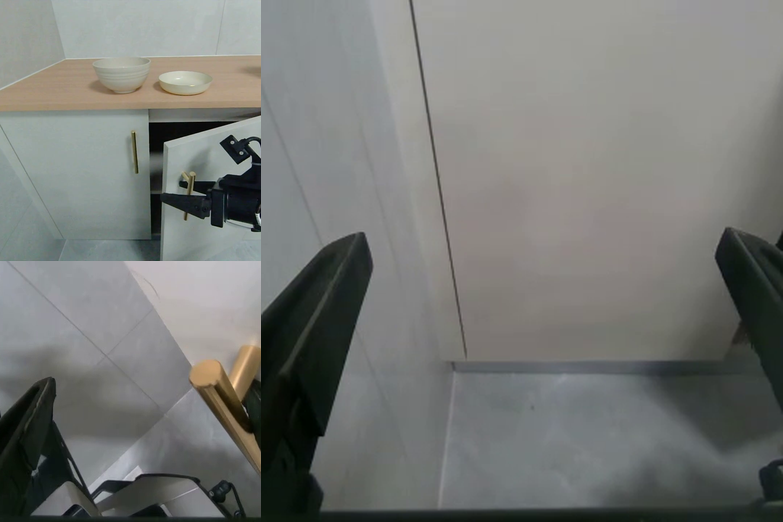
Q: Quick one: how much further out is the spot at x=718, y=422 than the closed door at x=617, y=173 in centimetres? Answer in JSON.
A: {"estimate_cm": 21.8}
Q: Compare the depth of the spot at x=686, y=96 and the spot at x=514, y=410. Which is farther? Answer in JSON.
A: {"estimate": "spot at x=514, y=410"}
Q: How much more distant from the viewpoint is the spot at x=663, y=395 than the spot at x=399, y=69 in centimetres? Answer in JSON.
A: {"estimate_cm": 34.2}
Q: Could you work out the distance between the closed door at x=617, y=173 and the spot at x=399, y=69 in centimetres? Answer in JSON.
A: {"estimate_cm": 27.0}
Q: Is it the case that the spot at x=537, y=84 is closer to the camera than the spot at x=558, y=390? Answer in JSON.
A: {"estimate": true}
